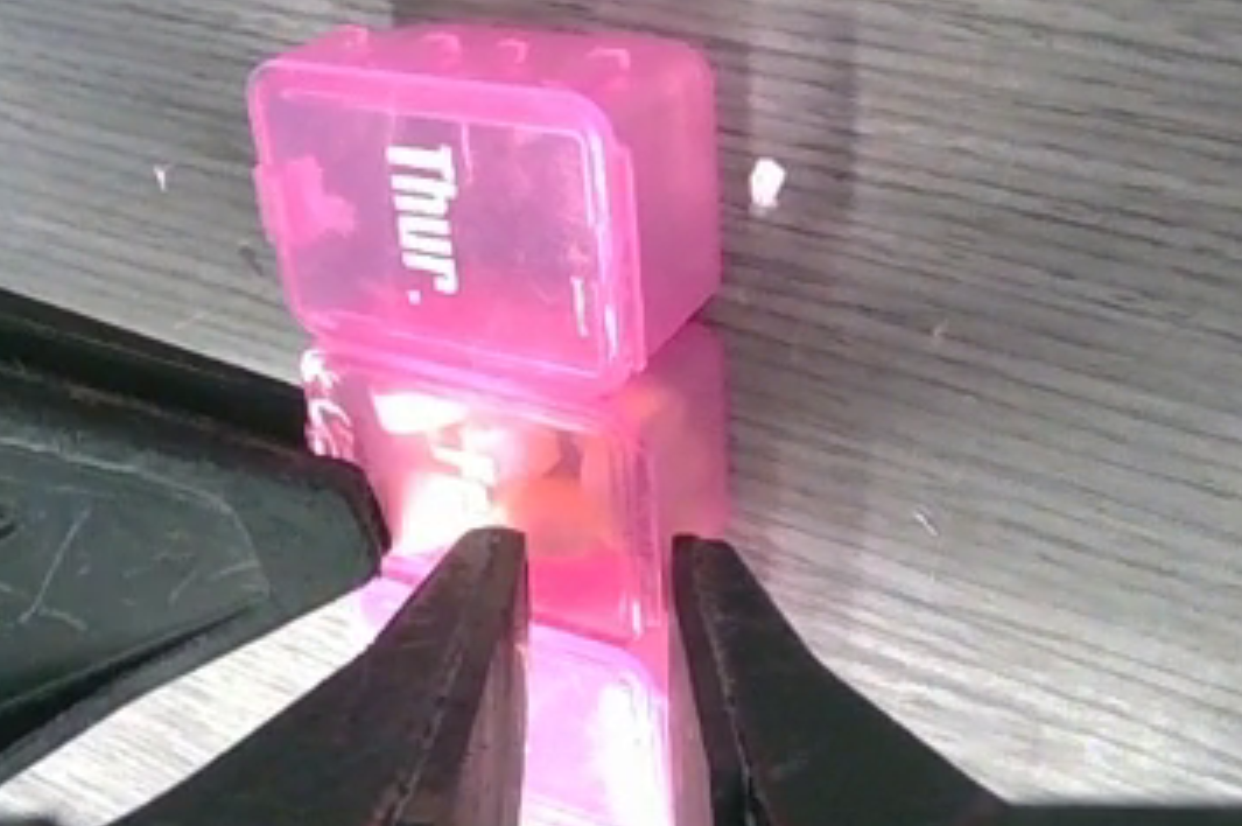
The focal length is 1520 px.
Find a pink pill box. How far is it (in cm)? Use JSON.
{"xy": [596, 474], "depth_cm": 13.8}
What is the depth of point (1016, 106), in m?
0.126
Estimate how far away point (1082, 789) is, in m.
0.157
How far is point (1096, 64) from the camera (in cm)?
12.1
